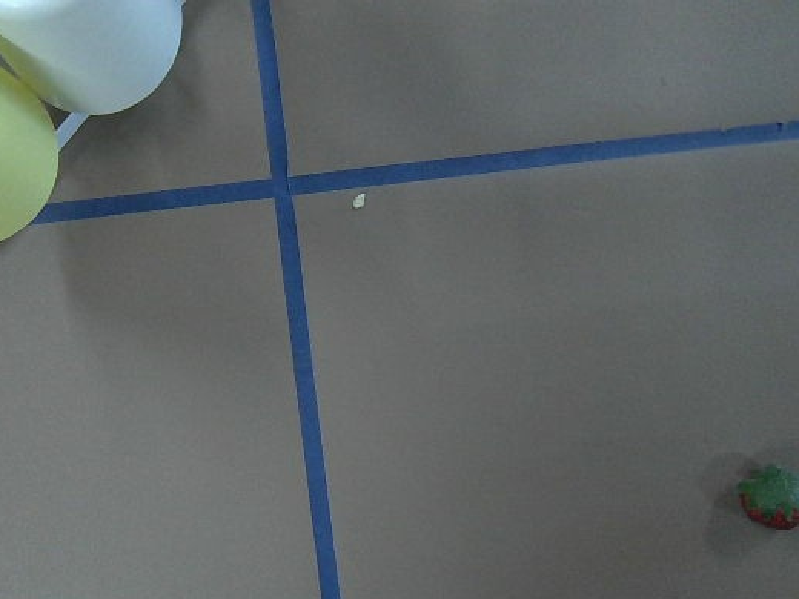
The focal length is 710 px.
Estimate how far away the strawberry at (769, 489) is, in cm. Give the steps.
Real size: about 3.0 cm
Endpoints: (769, 466), (769, 526)
Apparent size = 526 - 466 = 60 px
Distance from the camera = focal length * real size / apparent size = 710 * 3.0 / 60 = 35.5 cm
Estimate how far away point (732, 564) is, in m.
0.377
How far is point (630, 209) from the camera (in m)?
0.372
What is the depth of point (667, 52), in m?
0.371
